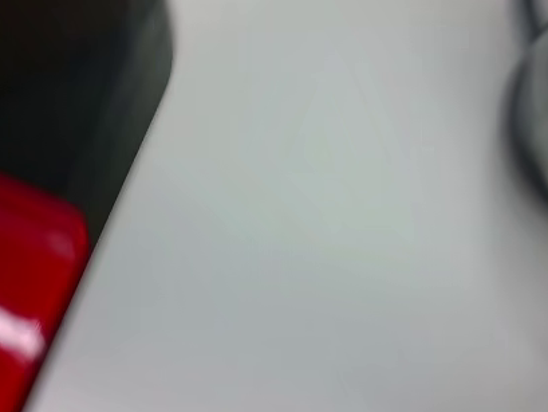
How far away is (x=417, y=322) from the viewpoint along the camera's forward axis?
0.262m

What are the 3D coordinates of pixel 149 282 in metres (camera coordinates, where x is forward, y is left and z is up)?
(0.255, 0.039, -0.024)

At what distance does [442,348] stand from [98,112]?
0.136 metres

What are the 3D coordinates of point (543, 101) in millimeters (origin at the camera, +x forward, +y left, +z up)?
(257, -83, 32)

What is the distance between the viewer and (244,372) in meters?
0.251

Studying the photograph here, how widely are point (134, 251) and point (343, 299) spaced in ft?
0.225

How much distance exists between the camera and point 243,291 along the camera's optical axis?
0.845 feet

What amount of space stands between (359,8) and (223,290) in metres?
0.110

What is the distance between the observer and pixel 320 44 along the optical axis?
0.921 ft

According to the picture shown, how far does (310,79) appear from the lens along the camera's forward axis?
0.277 m

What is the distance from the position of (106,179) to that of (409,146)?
10.2cm

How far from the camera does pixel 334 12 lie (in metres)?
0.284

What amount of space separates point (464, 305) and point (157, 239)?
0.332 feet

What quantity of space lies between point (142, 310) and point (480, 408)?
0.110 meters

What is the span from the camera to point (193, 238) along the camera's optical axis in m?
0.260

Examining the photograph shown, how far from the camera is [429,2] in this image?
28.9cm

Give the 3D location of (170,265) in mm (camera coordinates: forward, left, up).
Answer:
(257, 33, -19)

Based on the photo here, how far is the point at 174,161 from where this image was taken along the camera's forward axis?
0.265m
